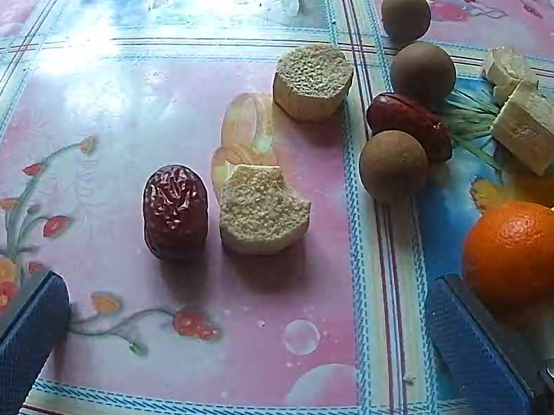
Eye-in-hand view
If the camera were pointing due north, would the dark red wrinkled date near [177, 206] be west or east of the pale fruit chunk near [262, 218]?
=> West.
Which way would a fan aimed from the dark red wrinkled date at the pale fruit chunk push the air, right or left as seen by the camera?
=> Right.
